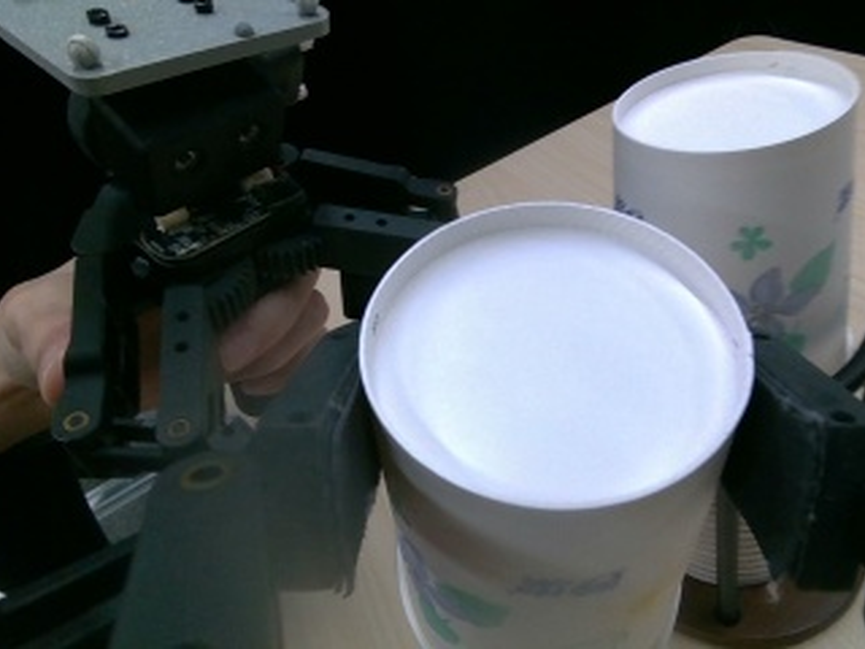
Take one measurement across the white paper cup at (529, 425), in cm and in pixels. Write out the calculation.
True span ≈ 4.4 cm
Endpoints: (382, 425), (733, 425)
Span in the image = 733 - 382 = 351 px
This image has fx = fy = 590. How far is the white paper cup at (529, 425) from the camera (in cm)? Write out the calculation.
Distance = focal length × true span / span in the image = 590 × 4.4 / 351 = 7.4 cm
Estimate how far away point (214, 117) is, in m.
0.142
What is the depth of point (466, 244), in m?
0.091
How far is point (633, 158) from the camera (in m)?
0.135
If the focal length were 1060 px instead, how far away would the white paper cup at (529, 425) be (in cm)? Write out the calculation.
Distance = focal length × true span / span in the image = 1060 × 4.4 / 351 = 13.3 cm
